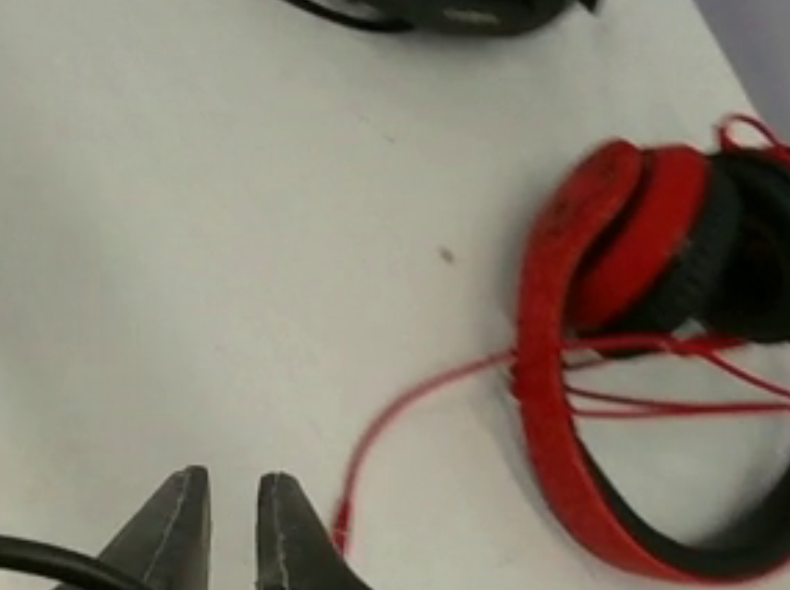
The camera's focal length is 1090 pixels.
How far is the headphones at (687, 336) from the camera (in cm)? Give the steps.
Real span ≈ 17.0 cm
Opposite edges: (687, 148), (687, 583)
Span in the image = 583 − 148 = 435 px
Depth = focal length × real span ÷ span in the image = 1090 × 17.0 ÷ 435 = 42.6 cm
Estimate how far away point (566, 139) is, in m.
0.500
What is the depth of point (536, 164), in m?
0.489
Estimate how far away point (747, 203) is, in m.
0.441
